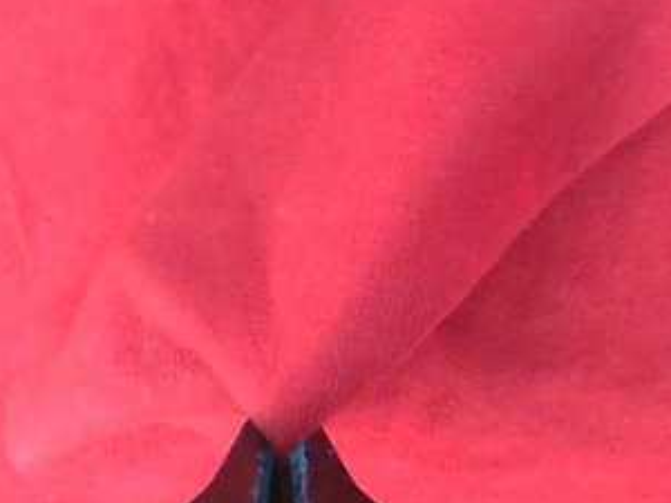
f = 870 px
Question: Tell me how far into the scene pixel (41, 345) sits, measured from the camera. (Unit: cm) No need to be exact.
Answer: 18

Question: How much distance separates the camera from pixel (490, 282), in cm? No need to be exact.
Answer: 16

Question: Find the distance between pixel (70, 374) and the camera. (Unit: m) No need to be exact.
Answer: 0.17

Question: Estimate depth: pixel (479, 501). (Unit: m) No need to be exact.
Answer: 0.17

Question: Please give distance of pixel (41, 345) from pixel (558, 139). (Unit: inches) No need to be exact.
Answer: 4

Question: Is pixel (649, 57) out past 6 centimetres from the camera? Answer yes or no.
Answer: Yes

